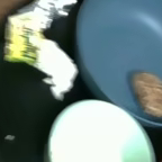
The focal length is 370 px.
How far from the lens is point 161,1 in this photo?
0.53 m

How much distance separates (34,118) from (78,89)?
74 millimetres

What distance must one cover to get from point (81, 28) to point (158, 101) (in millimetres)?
132

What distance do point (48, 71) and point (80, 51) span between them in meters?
0.04

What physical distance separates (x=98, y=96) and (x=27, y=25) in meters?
0.12

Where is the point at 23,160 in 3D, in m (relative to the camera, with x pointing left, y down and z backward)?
(0.062, 0.084, -0.378)

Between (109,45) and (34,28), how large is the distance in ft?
0.38

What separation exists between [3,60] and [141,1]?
0.703ft

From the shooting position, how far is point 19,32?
0.42 metres

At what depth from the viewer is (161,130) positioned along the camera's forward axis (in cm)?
48.5

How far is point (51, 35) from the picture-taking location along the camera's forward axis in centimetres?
46.9

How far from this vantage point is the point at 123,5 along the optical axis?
51.6 centimetres

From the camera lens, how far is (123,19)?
52.2cm

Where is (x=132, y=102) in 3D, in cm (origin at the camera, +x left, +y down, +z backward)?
(-6.3, 2.9, -47.6)

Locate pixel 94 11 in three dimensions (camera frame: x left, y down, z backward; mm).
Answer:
(-14, -86, -480)

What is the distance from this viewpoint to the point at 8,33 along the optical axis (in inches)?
16.43

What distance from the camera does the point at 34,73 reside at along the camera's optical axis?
0.43 meters

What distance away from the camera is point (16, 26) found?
0.42 meters
